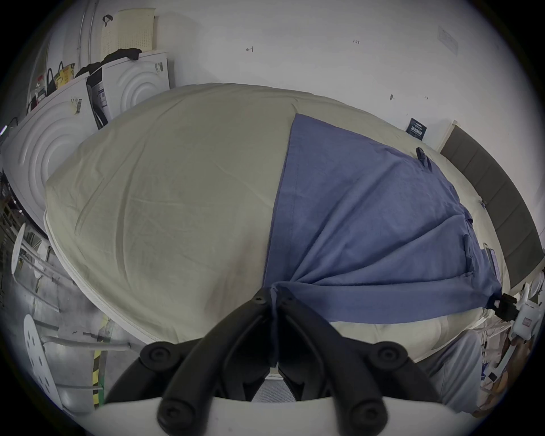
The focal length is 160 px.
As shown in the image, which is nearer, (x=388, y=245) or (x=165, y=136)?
(x=388, y=245)

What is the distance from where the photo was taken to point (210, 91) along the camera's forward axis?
566 millimetres

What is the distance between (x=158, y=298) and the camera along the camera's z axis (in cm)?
11.1

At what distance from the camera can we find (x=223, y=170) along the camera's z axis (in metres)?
0.220

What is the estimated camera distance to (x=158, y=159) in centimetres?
22.6

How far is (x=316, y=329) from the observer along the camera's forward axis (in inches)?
2.39

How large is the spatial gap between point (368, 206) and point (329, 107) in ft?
1.925

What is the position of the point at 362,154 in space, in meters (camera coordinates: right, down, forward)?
(0.189, -0.135, 0.290)

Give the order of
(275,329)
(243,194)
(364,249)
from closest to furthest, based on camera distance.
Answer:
(275,329)
(364,249)
(243,194)

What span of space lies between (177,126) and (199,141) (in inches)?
5.27

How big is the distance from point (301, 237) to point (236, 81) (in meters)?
1.194

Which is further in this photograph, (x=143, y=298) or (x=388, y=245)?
(x=388, y=245)

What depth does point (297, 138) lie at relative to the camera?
0.295 m

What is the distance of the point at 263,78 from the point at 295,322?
1.214 meters

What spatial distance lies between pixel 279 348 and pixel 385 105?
52.04 inches

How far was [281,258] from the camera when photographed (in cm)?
15.2

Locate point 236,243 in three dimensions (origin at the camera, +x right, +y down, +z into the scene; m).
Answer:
(-0.036, 0.024, 0.157)

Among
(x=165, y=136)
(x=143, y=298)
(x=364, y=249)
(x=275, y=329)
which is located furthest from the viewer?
(x=165, y=136)

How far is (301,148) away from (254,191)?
140 mm

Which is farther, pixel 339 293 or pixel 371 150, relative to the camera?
pixel 371 150

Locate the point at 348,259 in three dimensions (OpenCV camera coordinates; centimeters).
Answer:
(8.1, 4.4, 15.8)

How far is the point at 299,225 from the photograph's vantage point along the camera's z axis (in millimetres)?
176

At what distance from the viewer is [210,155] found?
24.1 centimetres
